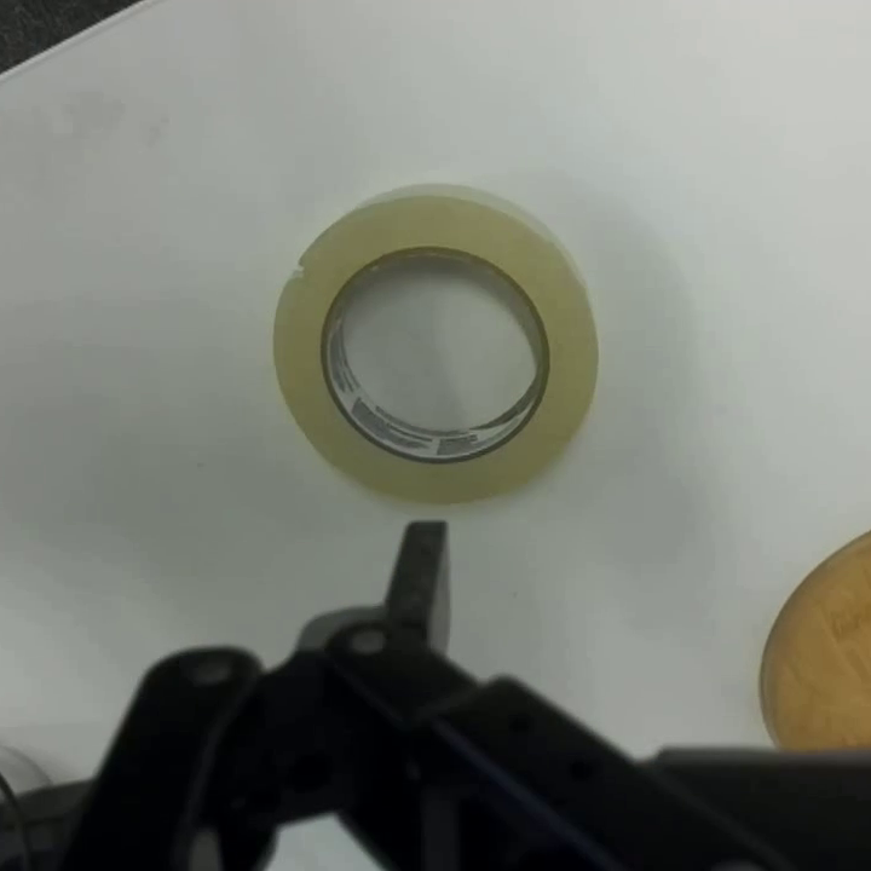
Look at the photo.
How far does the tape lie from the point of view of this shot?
It's 31.6 centimeters away.
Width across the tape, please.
Maybe 11.6 centimeters.
